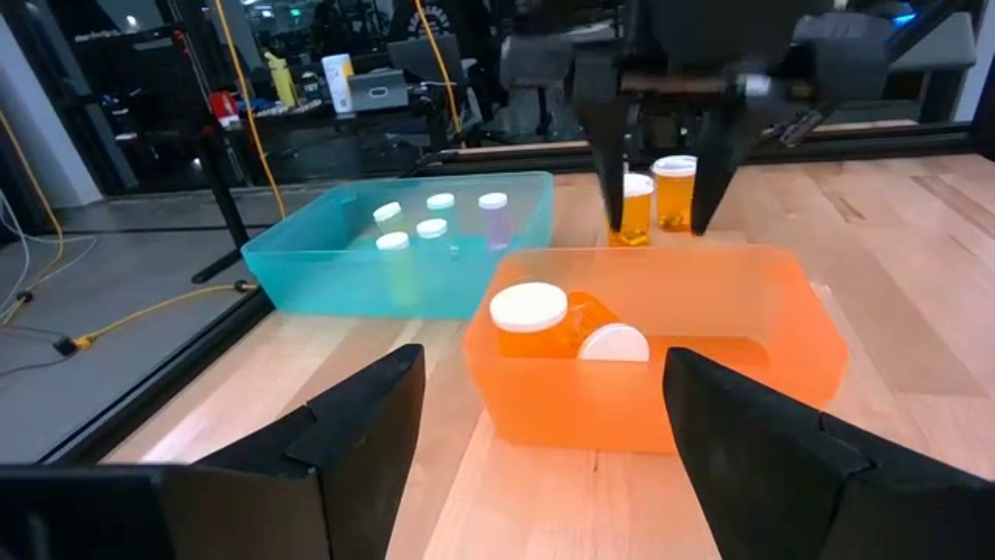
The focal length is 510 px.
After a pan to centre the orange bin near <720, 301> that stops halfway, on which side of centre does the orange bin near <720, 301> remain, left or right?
right

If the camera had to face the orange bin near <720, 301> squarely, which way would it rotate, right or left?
right

